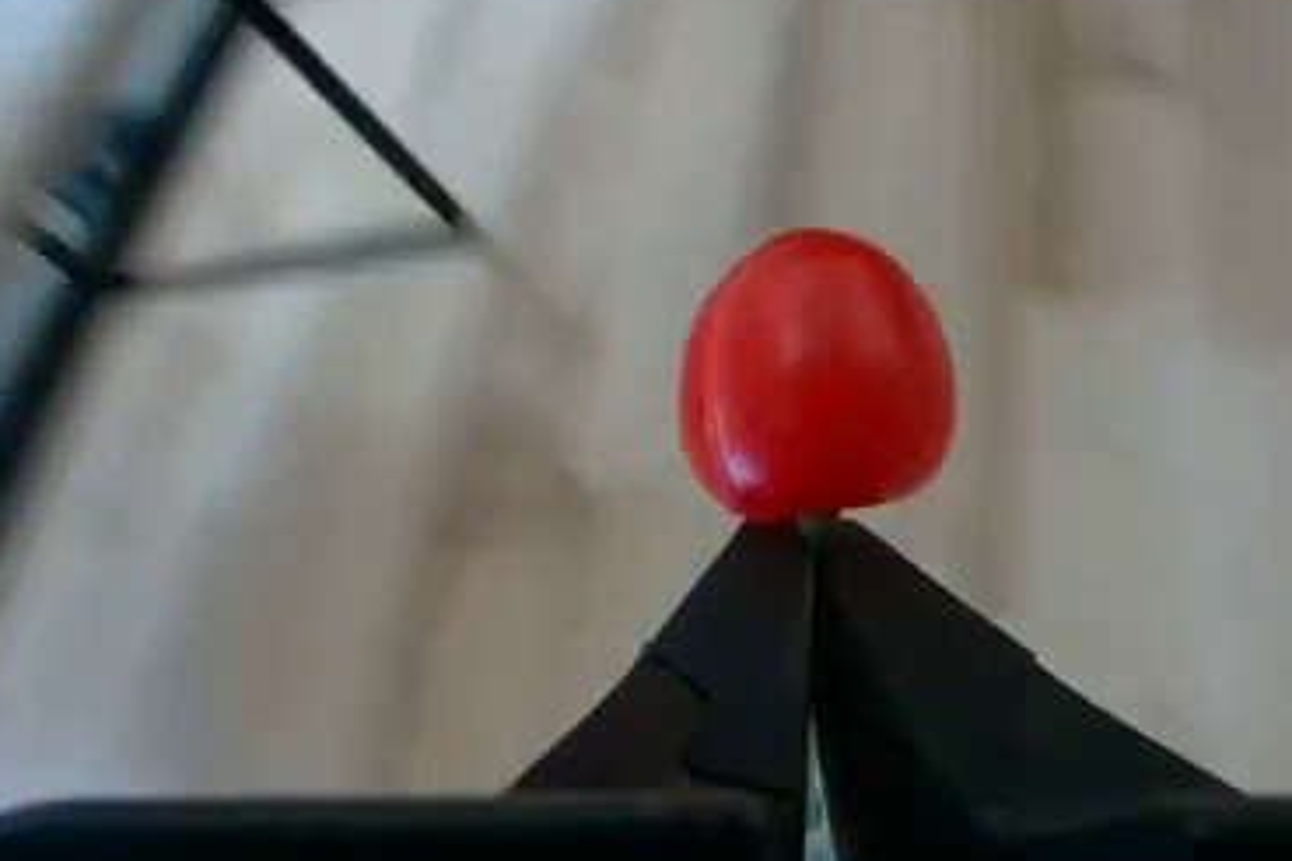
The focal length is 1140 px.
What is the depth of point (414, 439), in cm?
37.0
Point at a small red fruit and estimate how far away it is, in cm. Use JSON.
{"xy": [817, 365], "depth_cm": 9.9}
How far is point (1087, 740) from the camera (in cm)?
6.4
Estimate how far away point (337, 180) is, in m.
0.476
